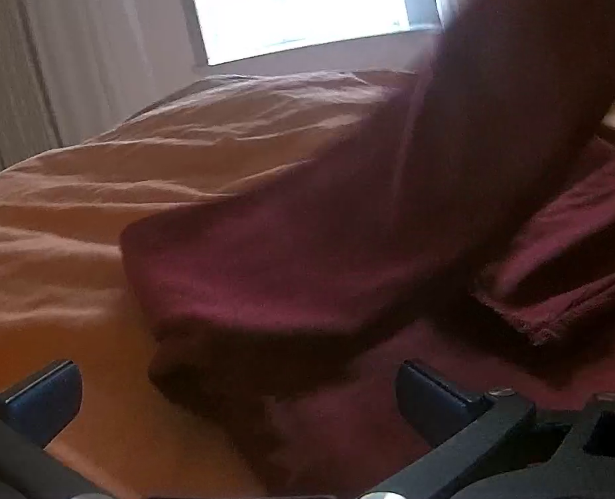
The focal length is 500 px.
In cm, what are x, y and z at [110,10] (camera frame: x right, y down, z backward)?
(-95.8, -120.7, -214.5)

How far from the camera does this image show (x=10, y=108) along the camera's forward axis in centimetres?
218.4

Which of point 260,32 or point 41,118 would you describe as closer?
point 41,118

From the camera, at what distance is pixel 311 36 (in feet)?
9.242

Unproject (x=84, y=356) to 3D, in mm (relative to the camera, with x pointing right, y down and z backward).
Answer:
(-107, 53, -219)

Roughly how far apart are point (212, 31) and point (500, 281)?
2.737 meters

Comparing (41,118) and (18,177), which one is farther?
(41,118)

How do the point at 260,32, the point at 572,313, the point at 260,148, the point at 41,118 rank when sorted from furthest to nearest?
the point at 260,32 > the point at 41,118 > the point at 260,148 > the point at 572,313

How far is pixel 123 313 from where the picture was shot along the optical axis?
0.245 m

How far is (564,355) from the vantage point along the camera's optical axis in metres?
0.193

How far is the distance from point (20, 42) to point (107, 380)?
8.439ft

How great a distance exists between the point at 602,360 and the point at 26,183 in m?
0.516

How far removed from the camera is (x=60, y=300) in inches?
10.27

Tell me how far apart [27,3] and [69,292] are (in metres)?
2.508

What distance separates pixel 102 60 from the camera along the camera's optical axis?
223.1cm

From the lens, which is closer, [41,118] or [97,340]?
[97,340]

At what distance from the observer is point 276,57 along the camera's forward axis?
98.19 inches

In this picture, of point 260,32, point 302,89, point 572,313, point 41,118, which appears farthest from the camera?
point 260,32

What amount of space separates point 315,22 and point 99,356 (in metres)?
3.140

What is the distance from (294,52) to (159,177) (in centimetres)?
226.4

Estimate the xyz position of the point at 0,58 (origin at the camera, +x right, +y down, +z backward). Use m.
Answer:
(-1.558, -1.000, -2.070)

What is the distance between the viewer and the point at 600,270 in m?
0.230

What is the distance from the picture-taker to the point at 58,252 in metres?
0.300
